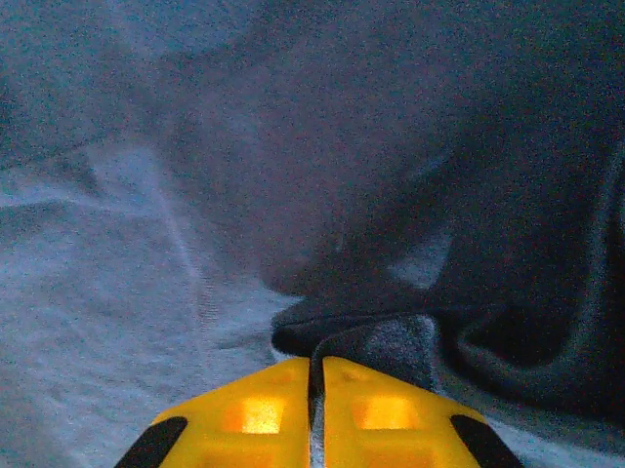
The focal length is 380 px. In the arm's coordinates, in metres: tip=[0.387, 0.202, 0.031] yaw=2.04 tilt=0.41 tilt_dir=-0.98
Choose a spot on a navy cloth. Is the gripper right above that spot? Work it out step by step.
Navy cloth: pixel (392, 344)
Where the gripper would land: (332, 347)
Error right in the picture: about 0.017 m
Error up in the picture: about 0.013 m
Picture right, in the arm's axes = (cos(yaw), sin(yaw)) = (cos(2.04), sin(2.04)) = (-0.452, 0.892)
Picture up, in the arm's axes = (-sin(yaw), cos(yaw)) = (-0.892, -0.452)
Move = error right * picture right + error up * picture up = 0.017 * (-0.452, 0.892) + 0.013 * (-0.892, -0.452) = (-0.019, 0.009) m
Goal = tip + move = (0.387, 0.202) + (-0.019, 0.009) = (0.368, 0.211) m
Distance to move = sqrt((-0.019)^2 + 0.009^2) = 0.021 m
Lined up (within 0.02 m)? 0.021 >= 0.02, so no
